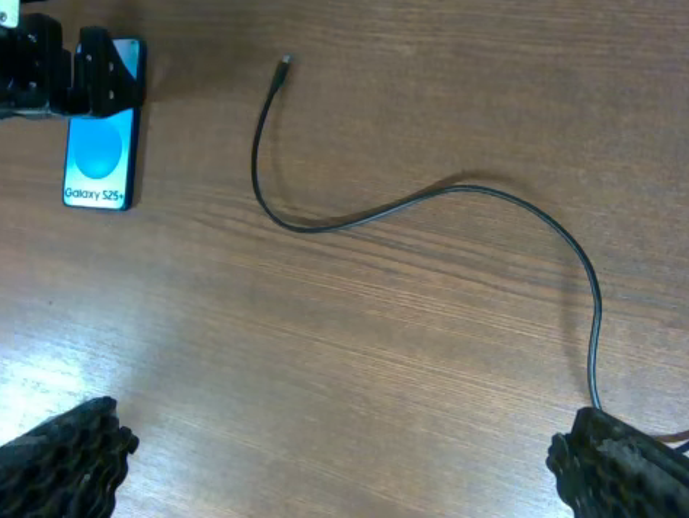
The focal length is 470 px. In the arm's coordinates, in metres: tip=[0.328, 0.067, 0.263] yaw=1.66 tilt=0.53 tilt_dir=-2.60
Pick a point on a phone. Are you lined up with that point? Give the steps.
Phone: pixel (101, 137)
Where the gripper would land: (439, 316)
Gap right in the picture ≈ -0.309 m
Gap up in the picture ≈ 0.158 m
Picture right, in the arm's axes = (cos(yaw), sin(yaw)) = (cos(1.66), sin(1.66)) = (-0.089, 0.996)
Picture up, in the arm's axes = (-sin(yaw), cos(yaw)) = (-0.996, -0.089)
Move = gap right × picture right + gap up × picture up = -0.309 × (-0.089, 0.996) + 0.158 × (-0.996, -0.089) = (-0.130, -0.322) m
Target = tip + move = (0.328, 0.067) + (-0.130, -0.322) = (0.198, -0.255) m
Distance to move = √((-0.130)² + (-0.322)²) = 0.347 m
Lined up (within 0.02 m)? 0.347 ≥ 0.02, so no
